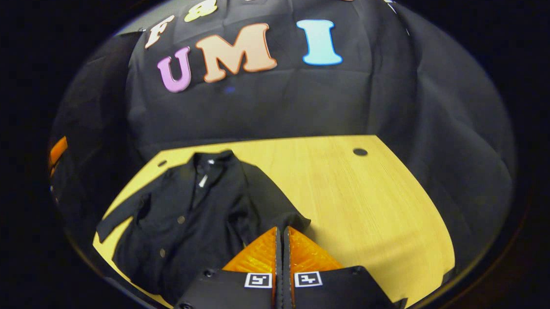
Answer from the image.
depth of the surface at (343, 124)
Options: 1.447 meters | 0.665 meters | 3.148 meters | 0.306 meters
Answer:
0.665 meters
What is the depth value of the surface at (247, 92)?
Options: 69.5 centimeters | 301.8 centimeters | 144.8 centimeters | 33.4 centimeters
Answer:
69.5 centimeters
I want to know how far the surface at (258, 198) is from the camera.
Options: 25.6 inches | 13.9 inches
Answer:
13.9 inches
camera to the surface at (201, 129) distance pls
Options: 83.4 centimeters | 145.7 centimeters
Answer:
83.4 centimeters
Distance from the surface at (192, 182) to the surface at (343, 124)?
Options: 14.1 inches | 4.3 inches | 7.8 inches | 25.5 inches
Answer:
25.5 inches
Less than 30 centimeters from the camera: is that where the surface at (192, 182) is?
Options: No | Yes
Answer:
No
